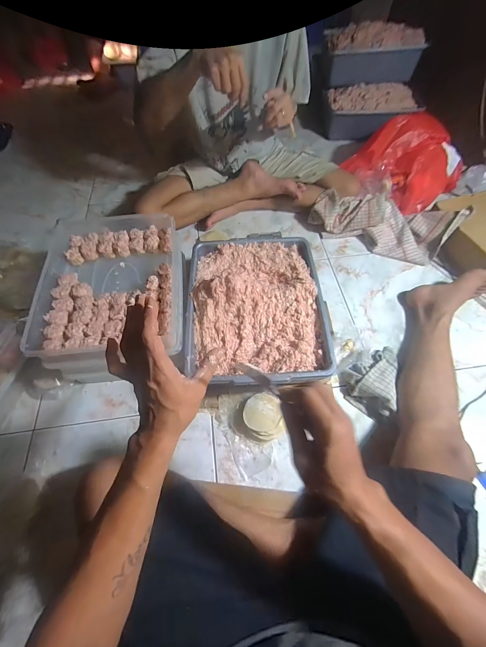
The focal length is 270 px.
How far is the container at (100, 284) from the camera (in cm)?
63.0
